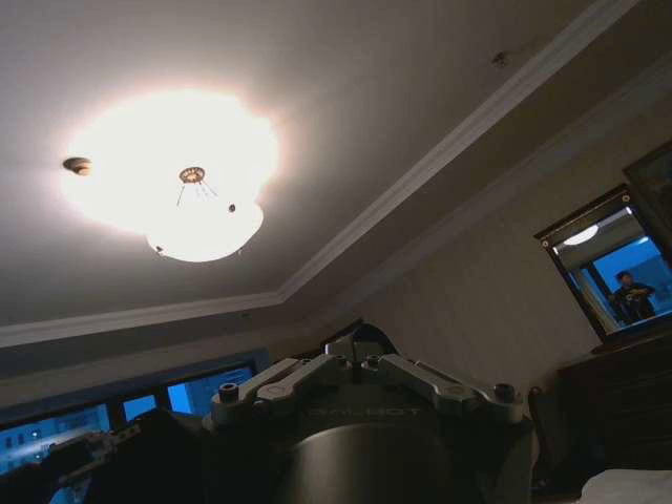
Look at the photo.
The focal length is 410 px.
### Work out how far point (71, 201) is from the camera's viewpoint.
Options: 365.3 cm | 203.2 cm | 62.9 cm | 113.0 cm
203.2 cm

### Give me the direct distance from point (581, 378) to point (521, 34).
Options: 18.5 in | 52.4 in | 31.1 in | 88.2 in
88.2 in

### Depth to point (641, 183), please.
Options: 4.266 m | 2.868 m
2.868 m

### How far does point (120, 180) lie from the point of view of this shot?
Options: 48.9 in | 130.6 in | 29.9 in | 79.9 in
79.9 in

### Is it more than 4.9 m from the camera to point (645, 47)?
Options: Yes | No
No

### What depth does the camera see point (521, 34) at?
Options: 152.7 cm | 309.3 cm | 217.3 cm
217.3 cm

